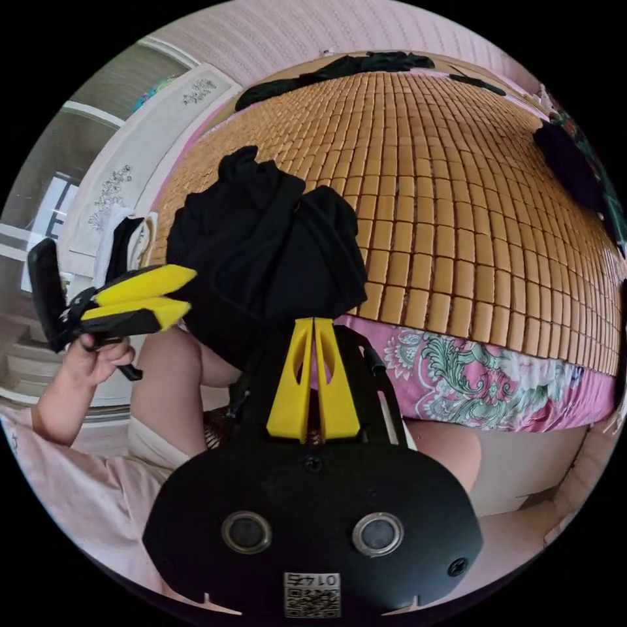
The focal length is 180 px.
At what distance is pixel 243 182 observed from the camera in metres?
0.261

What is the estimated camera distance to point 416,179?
0.579 feet

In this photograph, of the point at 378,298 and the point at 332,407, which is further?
the point at 378,298

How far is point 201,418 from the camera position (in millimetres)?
325

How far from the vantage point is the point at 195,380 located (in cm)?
35.7

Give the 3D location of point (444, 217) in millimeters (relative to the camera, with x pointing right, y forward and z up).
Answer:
(151, 158, 116)

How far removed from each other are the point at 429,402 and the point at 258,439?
0.619 ft

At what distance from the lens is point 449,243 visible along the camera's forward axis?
155 millimetres

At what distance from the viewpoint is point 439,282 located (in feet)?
0.521

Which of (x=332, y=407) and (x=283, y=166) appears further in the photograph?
(x=283, y=166)

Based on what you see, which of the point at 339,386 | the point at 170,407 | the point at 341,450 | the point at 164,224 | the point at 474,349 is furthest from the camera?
the point at 164,224

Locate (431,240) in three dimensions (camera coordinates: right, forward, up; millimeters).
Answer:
(130, 165, 87)

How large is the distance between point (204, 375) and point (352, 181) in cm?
48.9

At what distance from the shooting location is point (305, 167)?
0.253 meters

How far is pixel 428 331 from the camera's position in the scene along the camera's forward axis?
162 millimetres

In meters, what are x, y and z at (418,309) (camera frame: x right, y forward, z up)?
(0.106, 0.166, 0.009)

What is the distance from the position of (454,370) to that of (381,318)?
96 millimetres

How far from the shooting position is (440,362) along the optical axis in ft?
0.509

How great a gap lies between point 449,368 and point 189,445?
0.433 meters

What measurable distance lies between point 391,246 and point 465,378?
6.39 inches

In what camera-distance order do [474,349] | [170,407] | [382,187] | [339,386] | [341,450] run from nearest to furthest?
[341,450], [339,386], [474,349], [382,187], [170,407]

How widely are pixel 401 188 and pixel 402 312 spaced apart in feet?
0.534

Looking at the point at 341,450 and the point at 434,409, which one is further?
the point at 434,409
